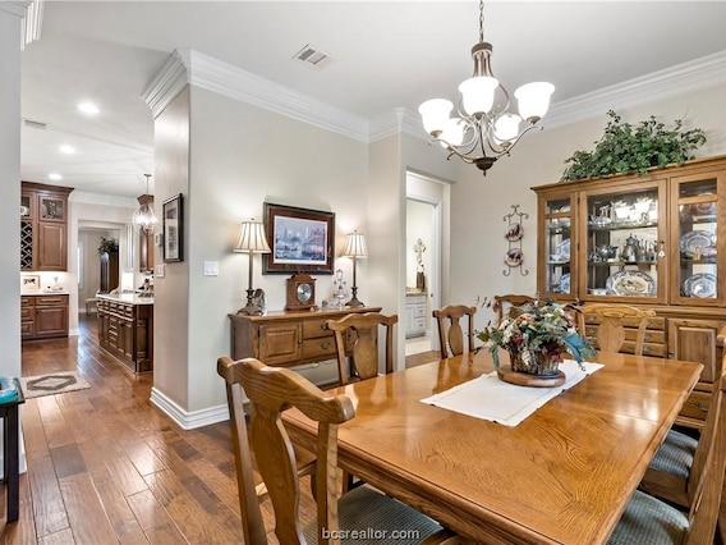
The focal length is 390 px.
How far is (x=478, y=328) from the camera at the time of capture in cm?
450

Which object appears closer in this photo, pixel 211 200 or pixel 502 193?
pixel 211 200

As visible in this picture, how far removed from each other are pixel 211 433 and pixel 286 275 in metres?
1.44

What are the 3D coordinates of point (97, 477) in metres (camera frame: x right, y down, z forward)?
(-1.54, 1.19, 2.31)

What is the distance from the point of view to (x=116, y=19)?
103 inches

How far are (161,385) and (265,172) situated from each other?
2108 mm

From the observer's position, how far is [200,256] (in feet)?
10.3

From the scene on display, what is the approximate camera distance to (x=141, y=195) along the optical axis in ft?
25.4

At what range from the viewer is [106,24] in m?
2.66

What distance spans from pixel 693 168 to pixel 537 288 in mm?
1461

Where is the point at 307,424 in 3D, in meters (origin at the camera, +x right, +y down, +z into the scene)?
(-0.17, 0.47, 1.23)

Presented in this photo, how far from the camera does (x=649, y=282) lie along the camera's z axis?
10.1ft

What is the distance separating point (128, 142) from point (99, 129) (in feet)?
1.33

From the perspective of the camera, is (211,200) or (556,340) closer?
(556,340)

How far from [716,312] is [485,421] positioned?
2449mm

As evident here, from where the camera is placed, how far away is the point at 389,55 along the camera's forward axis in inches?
117

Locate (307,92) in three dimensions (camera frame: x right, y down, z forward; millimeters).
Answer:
(-510, -1656, 3640)

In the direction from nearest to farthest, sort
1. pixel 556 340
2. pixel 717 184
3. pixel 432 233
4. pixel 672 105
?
pixel 556 340 → pixel 717 184 → pixel 672 105 → pixel 432 233

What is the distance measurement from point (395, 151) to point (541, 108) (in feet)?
7.23

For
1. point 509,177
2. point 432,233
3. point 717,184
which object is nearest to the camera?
point 717,184

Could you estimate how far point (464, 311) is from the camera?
8.59 ft

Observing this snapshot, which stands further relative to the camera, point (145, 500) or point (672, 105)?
point (672, 105)

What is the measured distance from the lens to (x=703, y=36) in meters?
2.68
